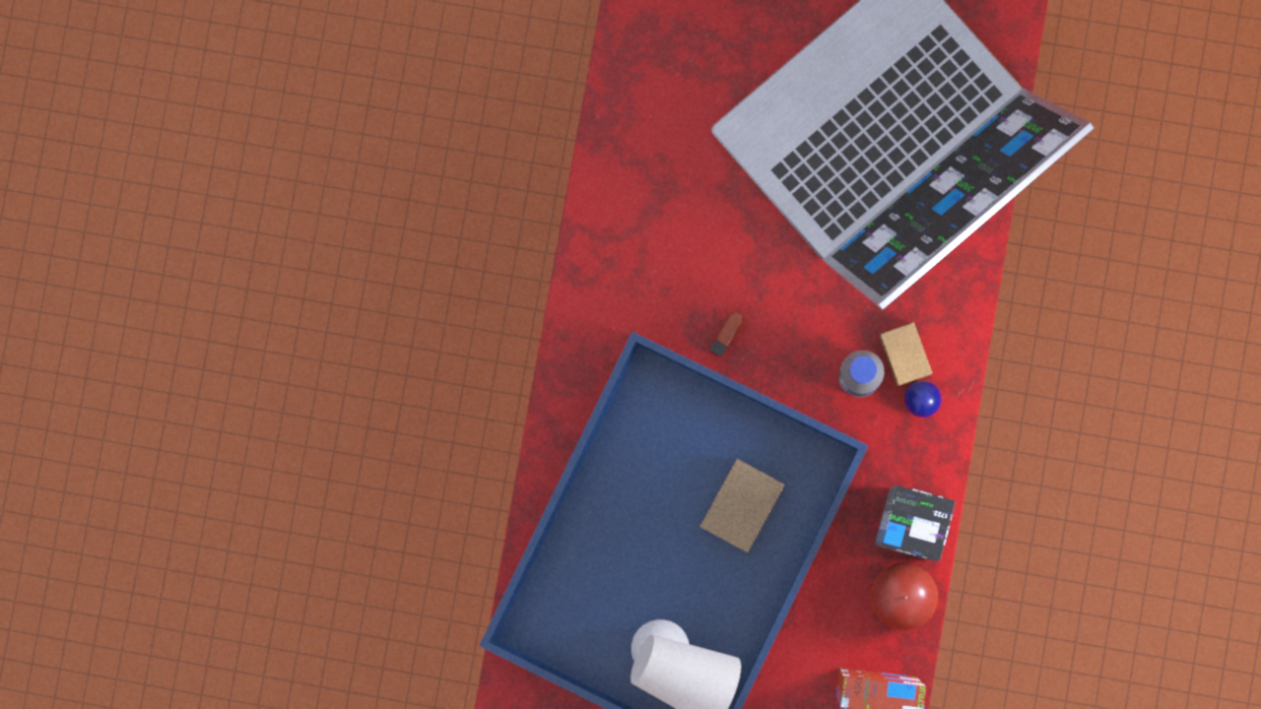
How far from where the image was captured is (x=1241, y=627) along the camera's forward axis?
144.32 inches

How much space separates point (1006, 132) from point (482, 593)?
1.144 metres

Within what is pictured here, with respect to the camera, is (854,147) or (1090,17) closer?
(854,147)

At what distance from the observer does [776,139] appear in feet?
10.048

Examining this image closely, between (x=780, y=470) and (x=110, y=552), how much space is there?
117.7cm

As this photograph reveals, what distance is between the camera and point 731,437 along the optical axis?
3.051 meters

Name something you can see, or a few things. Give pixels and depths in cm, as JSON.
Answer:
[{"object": "laptop", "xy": [894, 140], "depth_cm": 305.5}]

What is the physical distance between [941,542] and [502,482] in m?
1.031

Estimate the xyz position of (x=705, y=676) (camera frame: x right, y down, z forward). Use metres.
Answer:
(0.084, 0.360, 2.913)

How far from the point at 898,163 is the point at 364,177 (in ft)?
3.301

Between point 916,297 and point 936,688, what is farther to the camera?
point 936,688

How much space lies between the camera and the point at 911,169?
10.009ft

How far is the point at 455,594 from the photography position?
12.231 ft

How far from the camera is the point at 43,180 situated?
380.0 cm

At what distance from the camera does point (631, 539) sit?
305.0 centimetres

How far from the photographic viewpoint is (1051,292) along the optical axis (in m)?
3.711

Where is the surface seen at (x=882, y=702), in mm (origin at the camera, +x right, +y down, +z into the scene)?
(274, 378, 2836)
